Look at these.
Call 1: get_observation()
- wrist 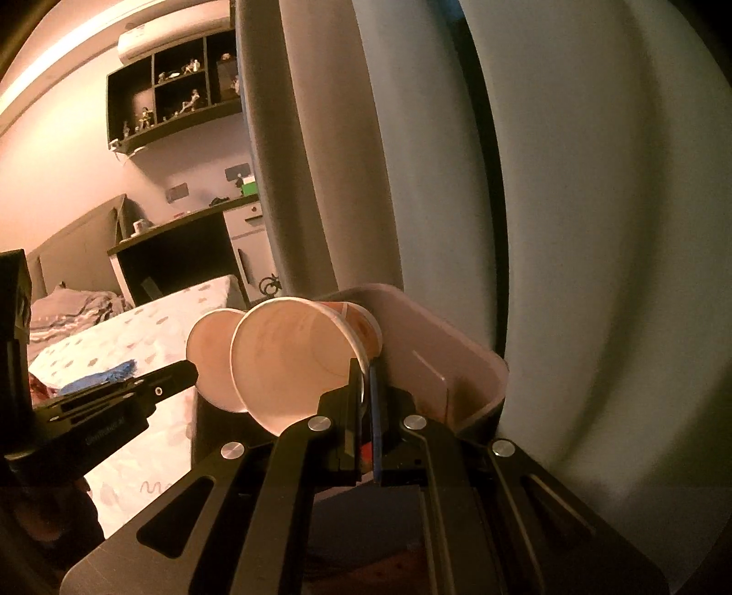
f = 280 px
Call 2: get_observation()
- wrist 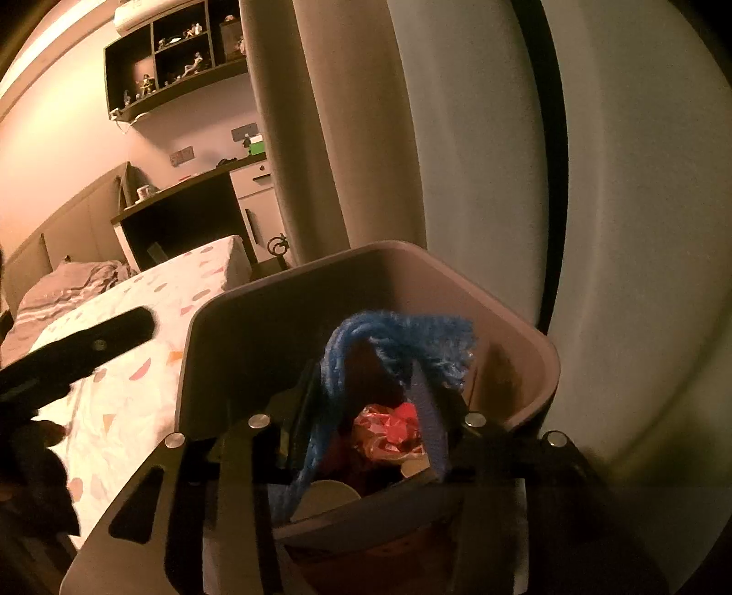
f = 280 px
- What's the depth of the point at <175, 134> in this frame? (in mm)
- 1309 mm
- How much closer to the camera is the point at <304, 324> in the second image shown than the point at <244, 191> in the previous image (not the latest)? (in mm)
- 1219 mm
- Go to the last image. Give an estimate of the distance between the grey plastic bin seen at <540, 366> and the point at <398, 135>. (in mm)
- 229 mm
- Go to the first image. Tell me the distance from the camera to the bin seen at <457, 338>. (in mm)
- 232 mm
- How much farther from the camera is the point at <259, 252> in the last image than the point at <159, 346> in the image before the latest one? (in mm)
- 1022 mm
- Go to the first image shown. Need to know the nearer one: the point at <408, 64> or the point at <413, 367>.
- The point at <408, 64>
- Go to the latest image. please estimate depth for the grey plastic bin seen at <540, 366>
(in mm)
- 143 mm
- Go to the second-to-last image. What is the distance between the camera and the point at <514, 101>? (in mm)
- 91 mm
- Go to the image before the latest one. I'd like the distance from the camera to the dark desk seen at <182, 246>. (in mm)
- 1388 mm
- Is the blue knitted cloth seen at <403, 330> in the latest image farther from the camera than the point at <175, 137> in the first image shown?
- No
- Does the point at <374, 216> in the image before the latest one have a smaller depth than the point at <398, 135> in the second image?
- No
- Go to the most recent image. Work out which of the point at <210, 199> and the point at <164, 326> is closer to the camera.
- The point at <164, 326>
